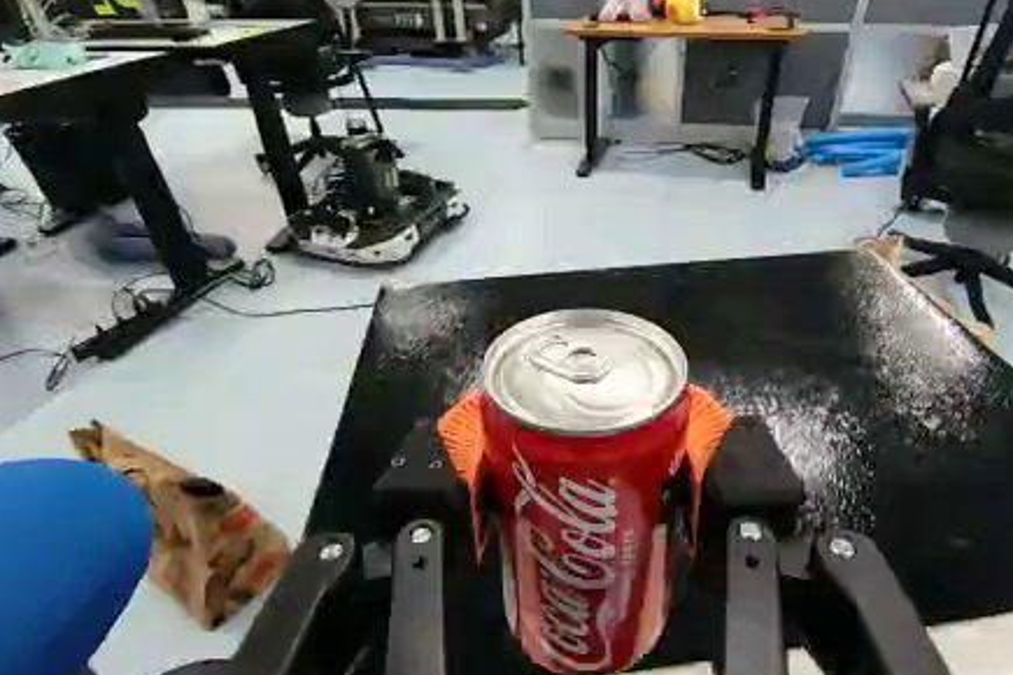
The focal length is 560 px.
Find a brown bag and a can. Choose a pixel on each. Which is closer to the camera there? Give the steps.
Brown bag: at (215, 555), depth ≈ 93.4 cm
Can: at (588, 536), depth ≈ 15.3 cm
Depths: 15.3 < 93.4
Closer to the camera: can
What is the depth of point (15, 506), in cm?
52.6
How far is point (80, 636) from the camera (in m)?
0.448
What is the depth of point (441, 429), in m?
0.166
